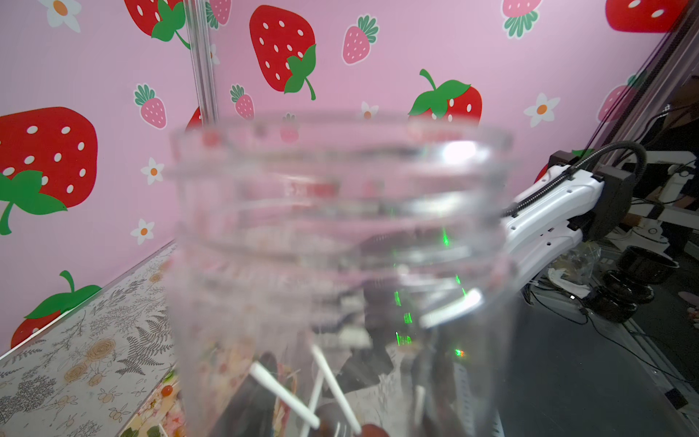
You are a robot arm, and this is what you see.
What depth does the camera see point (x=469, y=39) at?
Maybe 20.0 in.
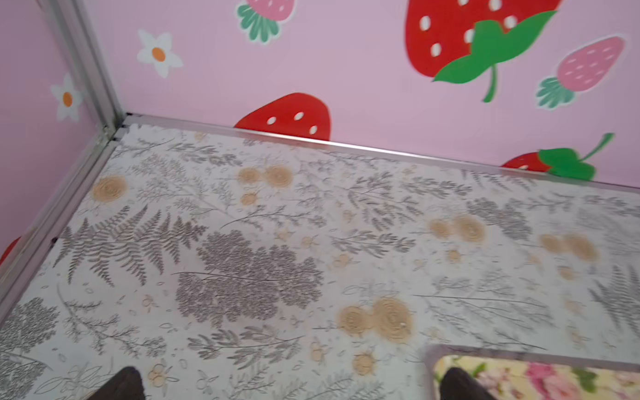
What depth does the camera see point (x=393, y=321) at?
Maybe 12.6 in.
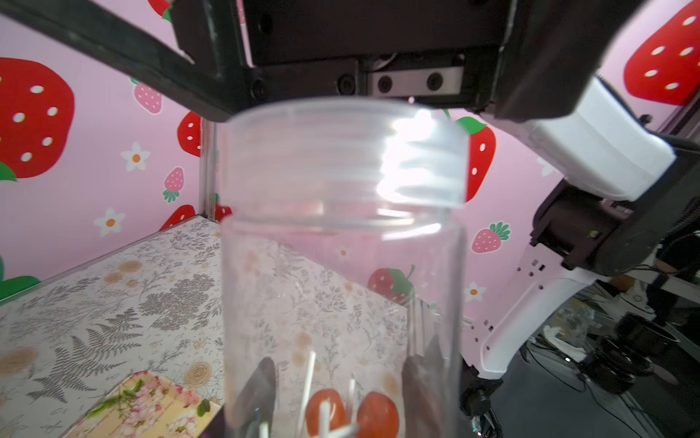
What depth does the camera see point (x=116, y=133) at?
Maybe 20.1 in.
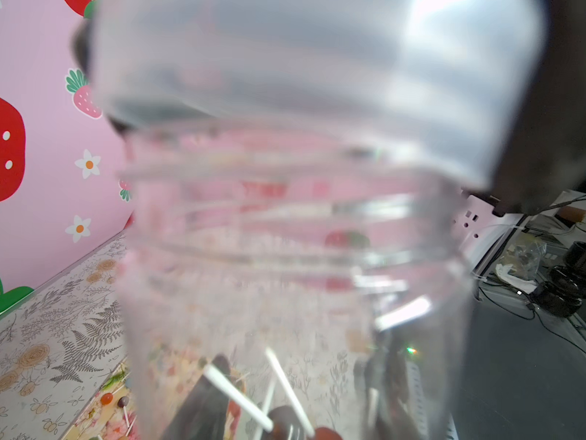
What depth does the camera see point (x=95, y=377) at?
Maybe 15.8 in.
